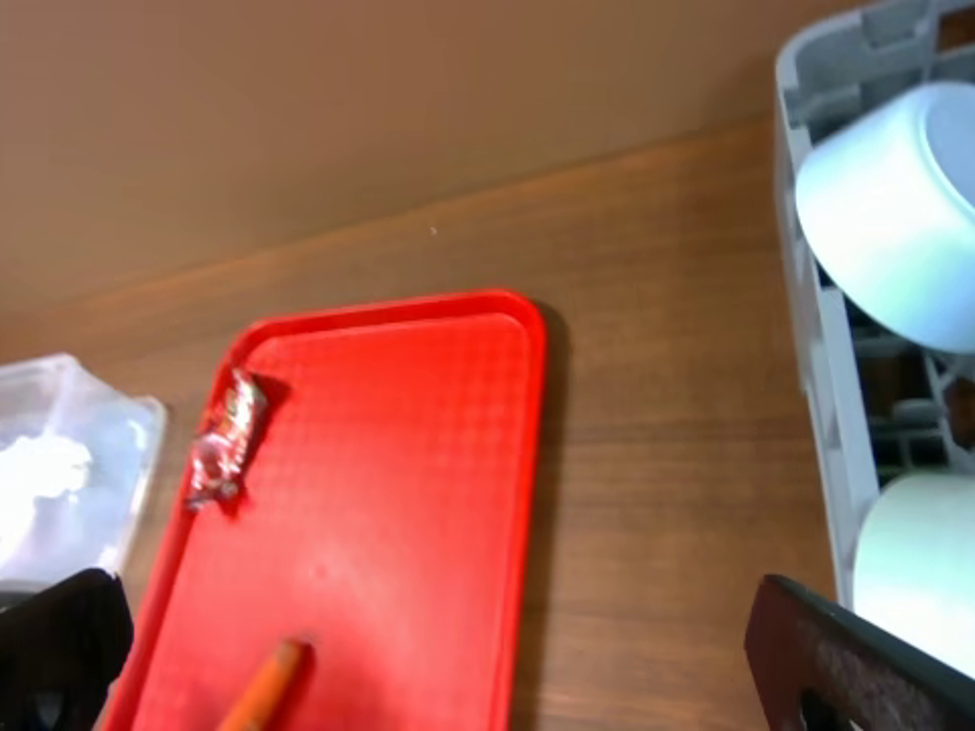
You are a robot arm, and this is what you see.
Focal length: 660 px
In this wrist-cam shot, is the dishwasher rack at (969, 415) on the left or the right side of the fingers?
Right
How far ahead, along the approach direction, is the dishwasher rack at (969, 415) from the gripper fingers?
Approx. 206 millimeters
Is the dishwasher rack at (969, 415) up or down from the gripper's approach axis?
Down
